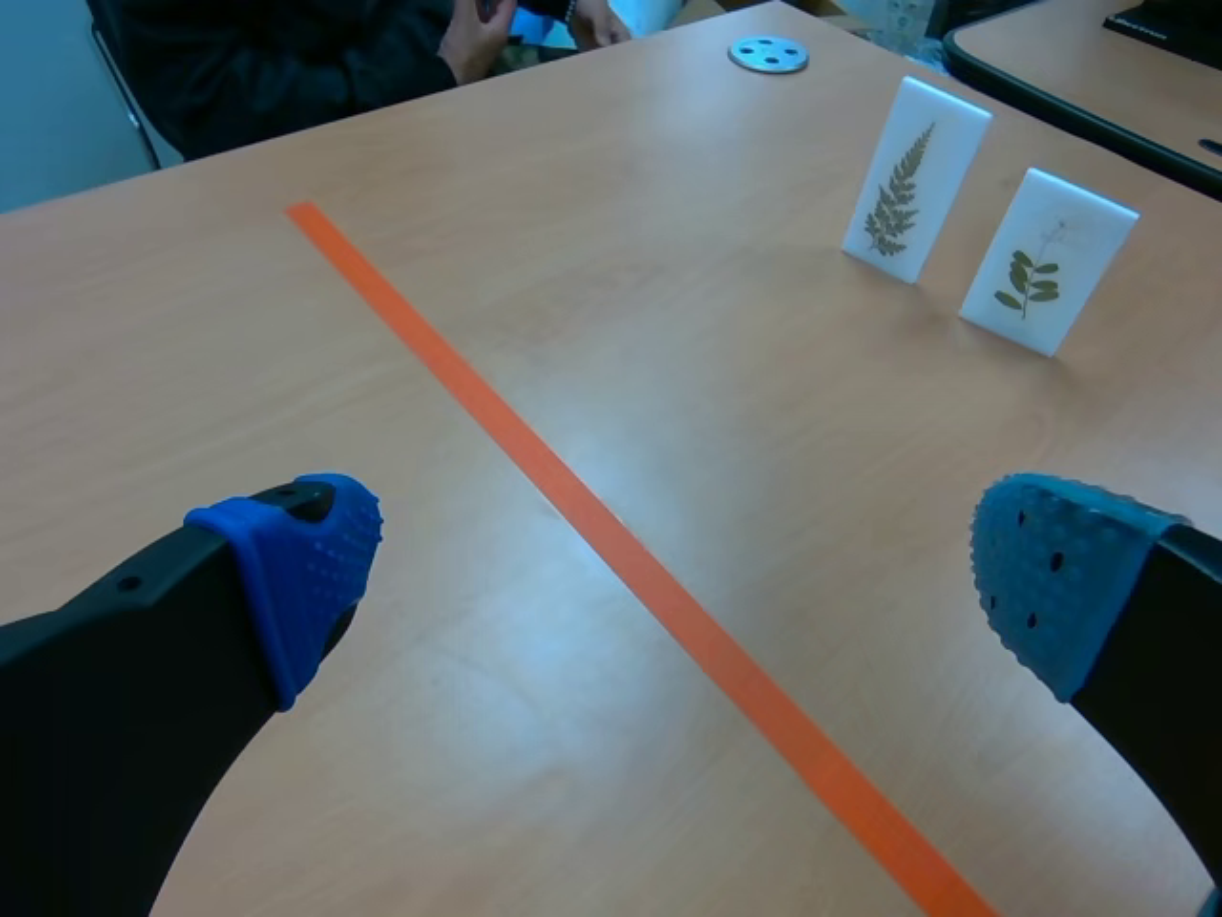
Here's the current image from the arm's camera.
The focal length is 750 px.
[request] Tell me the width of the white fern-leaf card at [915, 180] in the real world. Use metres. Just the number.
[reply] 0.055
[request] narrower than 0.03 metres, the white sprig card at [1047, 260]? Yes or no?
[reply] no
[request] How long is the white fern-leaf card at [915, 180] in metres? Just the number.
[reply] 0.111
